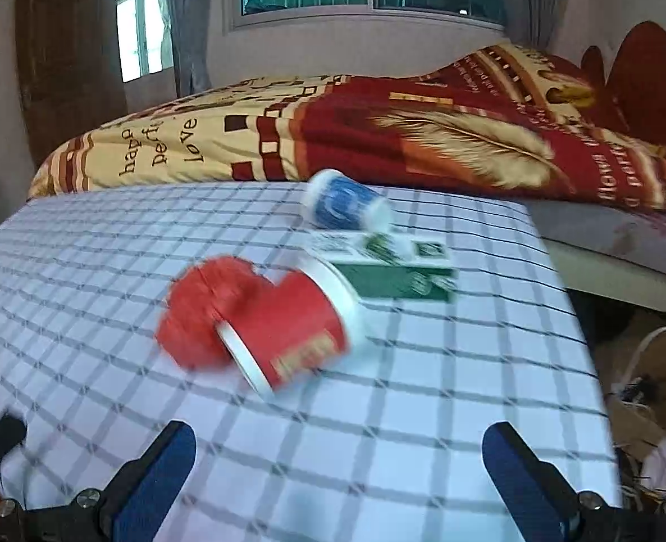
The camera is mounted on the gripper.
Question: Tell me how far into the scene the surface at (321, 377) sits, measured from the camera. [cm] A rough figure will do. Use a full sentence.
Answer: The picture puts the surface at (321, 377) at a depth of 23 centimetres.

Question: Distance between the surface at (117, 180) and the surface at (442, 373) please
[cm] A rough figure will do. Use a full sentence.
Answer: distance from the surface at (117, 180) to the surface at (442, 373) is roughly 74 centimetres

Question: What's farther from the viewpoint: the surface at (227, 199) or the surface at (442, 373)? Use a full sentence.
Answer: Ranking the surface at (227, 199) and the surface at (442, 373) by depth, the farther comes out as the surface at (227, 199).

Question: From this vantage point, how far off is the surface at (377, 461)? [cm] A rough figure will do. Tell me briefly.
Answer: The depth of the surface at (377, 461) is 18 centimetres.

